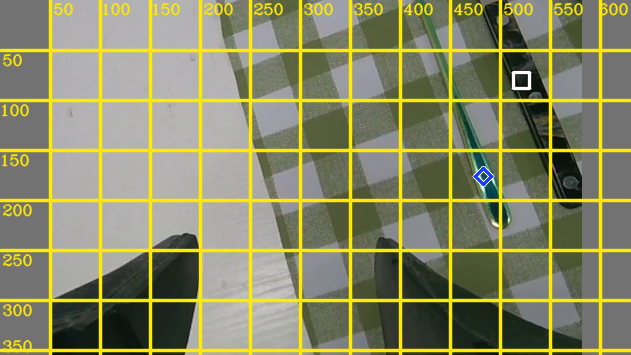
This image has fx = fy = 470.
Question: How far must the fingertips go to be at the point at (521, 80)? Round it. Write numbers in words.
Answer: Seven inches

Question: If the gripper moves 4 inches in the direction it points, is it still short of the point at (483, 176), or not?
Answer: No

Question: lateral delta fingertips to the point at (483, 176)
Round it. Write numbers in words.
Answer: Right by four inches

